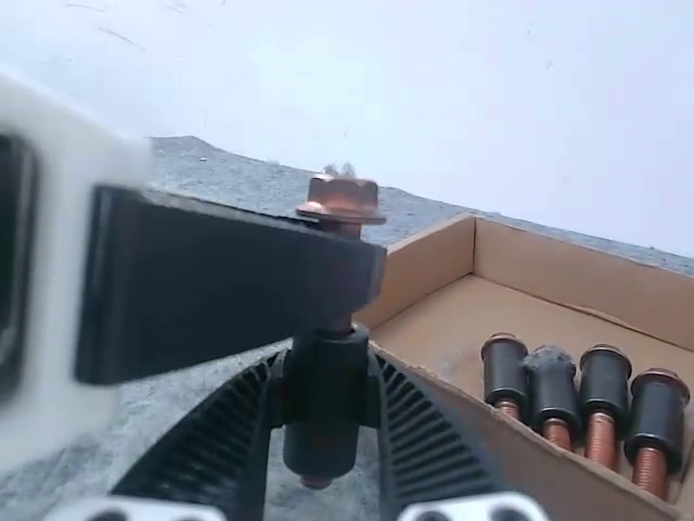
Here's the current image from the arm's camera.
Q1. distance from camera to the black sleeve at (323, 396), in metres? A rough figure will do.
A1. 0.11 m

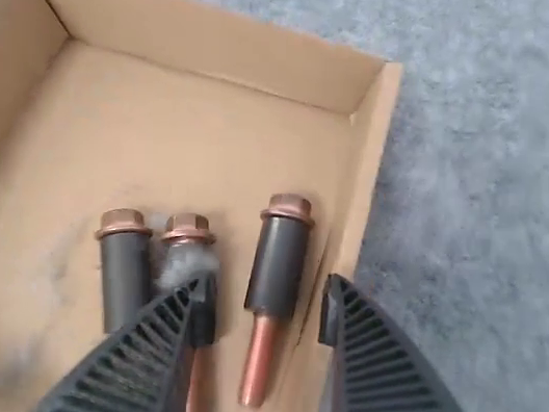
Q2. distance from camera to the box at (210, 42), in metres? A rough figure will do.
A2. 0.19 m

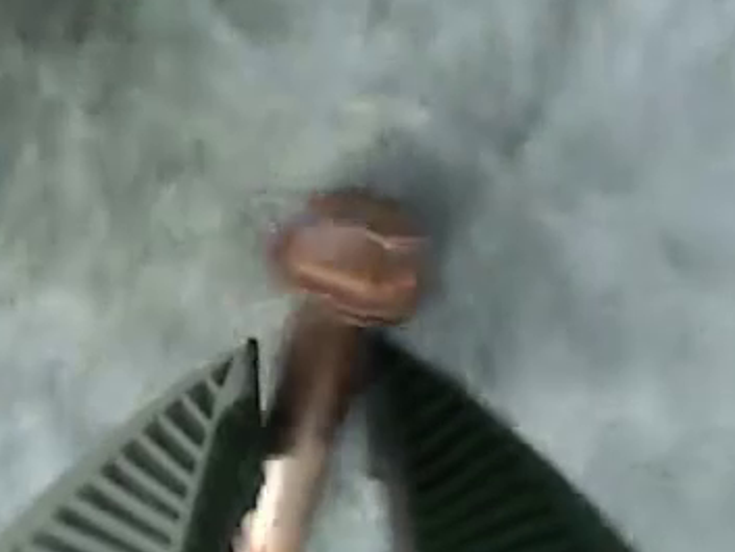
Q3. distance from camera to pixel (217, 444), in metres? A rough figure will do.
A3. 0.10 m

